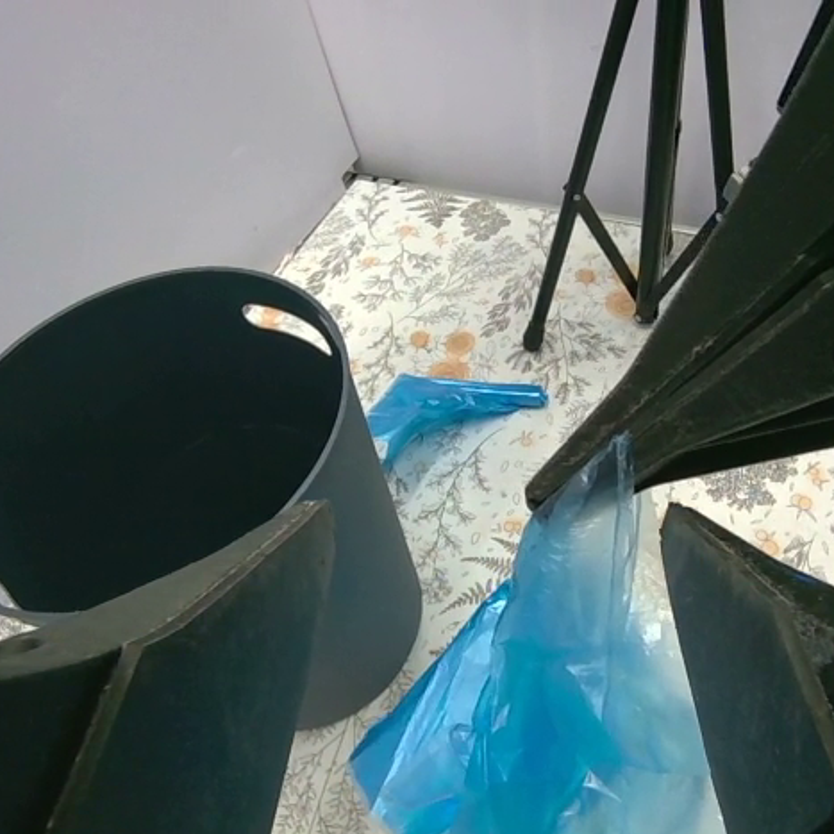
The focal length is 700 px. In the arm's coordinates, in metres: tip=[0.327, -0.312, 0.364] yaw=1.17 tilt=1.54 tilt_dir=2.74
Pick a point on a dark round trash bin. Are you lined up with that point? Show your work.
Dark round trash bin: at (150, 424)
Going straight down, the gripper lands at: (506, 562)
Error right in the image: about -0.230 m
Error up in the image: about 0.183 m
Image right, in the arm's axes = (cos(yaw), sin(yaw)) = (cos(1.17), sin(1.17)) = (0.390, 0.921)
Image up, in the arm's axes = (-sin(yaw), cos(yaw)) = (-0.921, 0.390)
Move = error right * image right + error up * image up = -0.230 * (0.390, 0.921) + 0.183 * (-0.921, 0.390) = (-0.258, -0.140) m
Goal = tip + move = (0.327, -0.312) + (-0.258, -0.140) = (0.069, -0.452) m
Distance to move = sqrt((-0.258)^2 + (-0.140)^2) = 0.294 m
Lined up (within 0.02 m)? 0.294 >= 0.02, so no
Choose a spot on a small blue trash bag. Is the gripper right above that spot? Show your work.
Small blue trash bag: at (547, 740)
Going straight down, the gripper lands at: (506, 562)
Error right in the image: about 0.007 m
Error up in the image: about -0.035 m
Image right, in the arm's axes = (cos(yaw), sin(yaw)) = (cos(1.17), sin(1.17)) = (0.390, 0.921)
Image up, in the arm's axes = (-sin(yaw), cos(yaw)) = (-0.921, 0.390)
Move = error right * image right + error up * image up = 0.007 * (0.390, 0.921) + (-0.035) * (-0.921, 0.390) = (0.035, -0.007) m
Goal = tip + move = (0.327, -0.312) + (0.035, -0.007) = (0.362, -0.319) m
Distance to move = sqrt(0.035^2 + (-0.007)^2) = 0.036 m
Lined up (within 0.02 m)? 0.036 >= 0.02, so no
